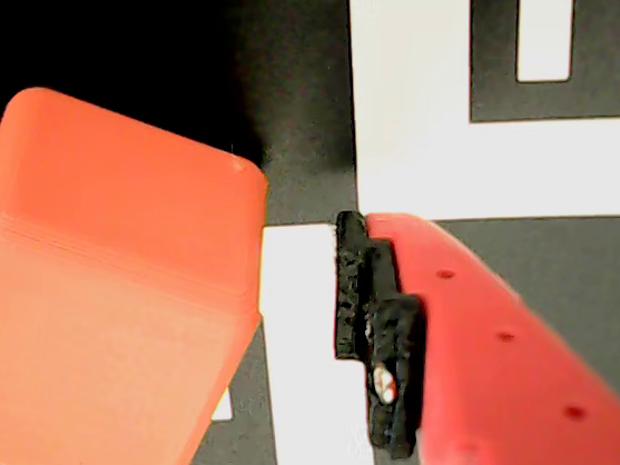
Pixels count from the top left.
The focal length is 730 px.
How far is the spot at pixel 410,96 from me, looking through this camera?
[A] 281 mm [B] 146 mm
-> [B]
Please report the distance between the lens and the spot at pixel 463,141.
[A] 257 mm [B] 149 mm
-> [B]
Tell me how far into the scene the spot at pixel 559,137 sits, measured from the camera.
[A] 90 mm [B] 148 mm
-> [B]
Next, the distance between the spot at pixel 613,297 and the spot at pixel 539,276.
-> 19 mm
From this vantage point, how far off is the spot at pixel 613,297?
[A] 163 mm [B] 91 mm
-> [A]
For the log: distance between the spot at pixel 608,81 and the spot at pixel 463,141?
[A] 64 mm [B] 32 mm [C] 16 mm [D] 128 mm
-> [B]
